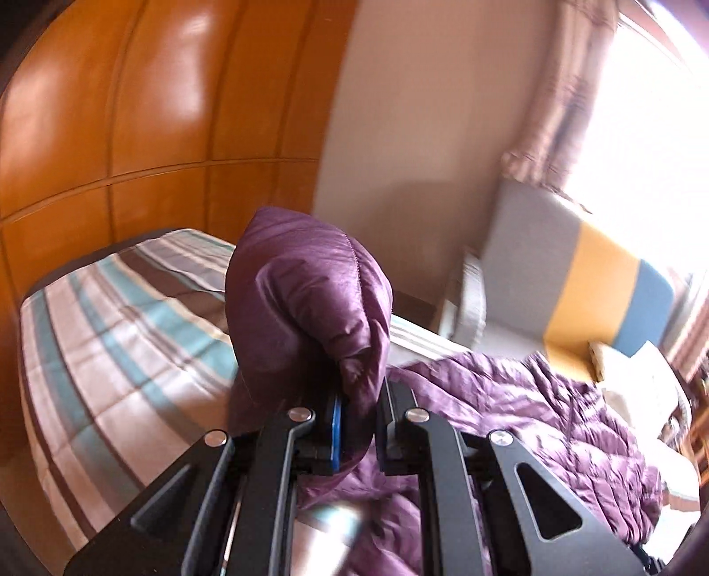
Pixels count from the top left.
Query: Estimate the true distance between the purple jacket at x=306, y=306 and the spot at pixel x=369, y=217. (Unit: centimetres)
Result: Roughly 140.4 cm.
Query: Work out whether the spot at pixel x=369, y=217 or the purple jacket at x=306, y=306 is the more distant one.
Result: The spot at pixel x=369, y=217.
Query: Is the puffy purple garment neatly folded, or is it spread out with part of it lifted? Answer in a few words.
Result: Spread out, partly lifted
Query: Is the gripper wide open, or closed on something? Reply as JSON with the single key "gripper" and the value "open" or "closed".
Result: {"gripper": "closed"}
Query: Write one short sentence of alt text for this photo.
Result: A black gripper holds up part of a purple quilted jacket beside a striped bed in a bright room.
